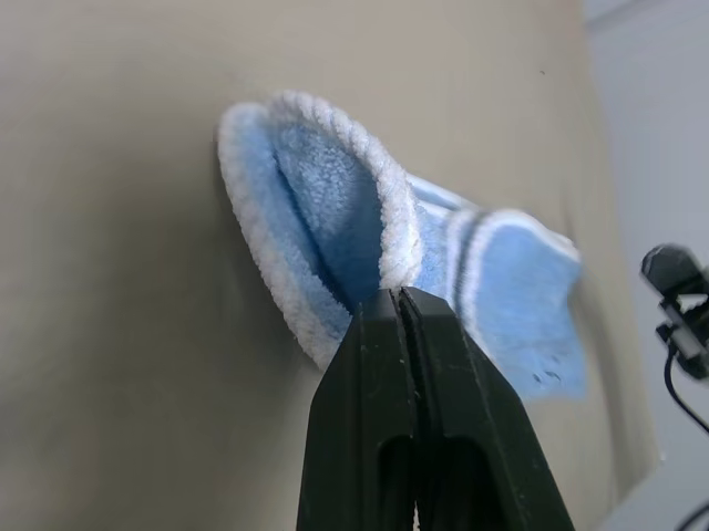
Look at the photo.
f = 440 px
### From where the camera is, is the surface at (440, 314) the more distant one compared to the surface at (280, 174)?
no

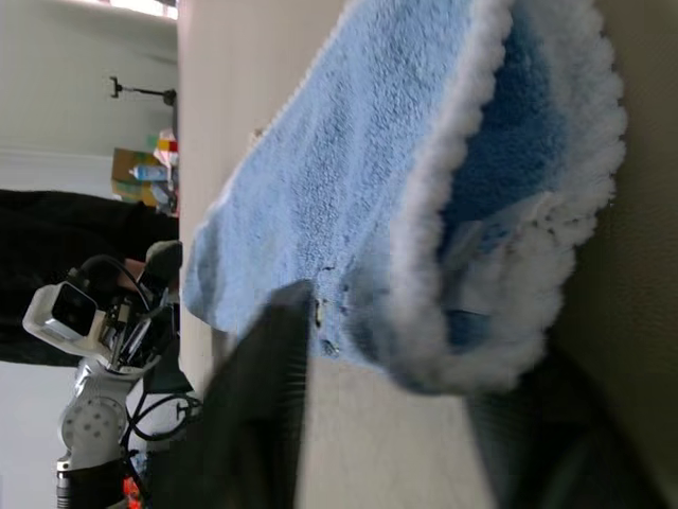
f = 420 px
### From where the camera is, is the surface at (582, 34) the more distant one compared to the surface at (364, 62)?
no

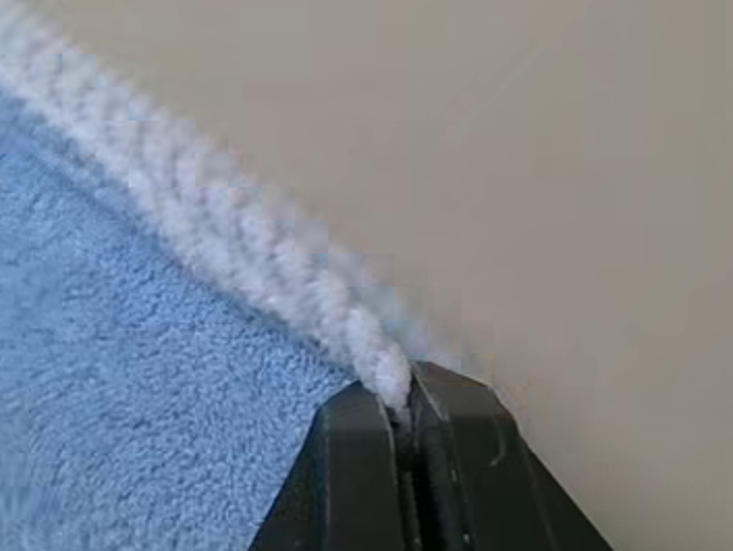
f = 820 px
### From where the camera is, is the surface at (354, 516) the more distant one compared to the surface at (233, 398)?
no

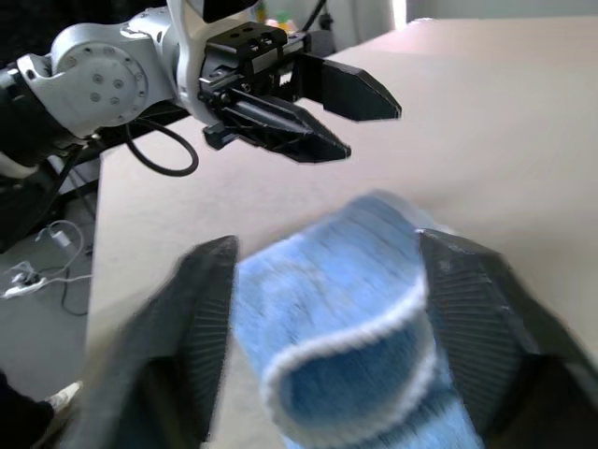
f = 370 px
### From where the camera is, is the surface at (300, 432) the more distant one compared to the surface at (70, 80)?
no

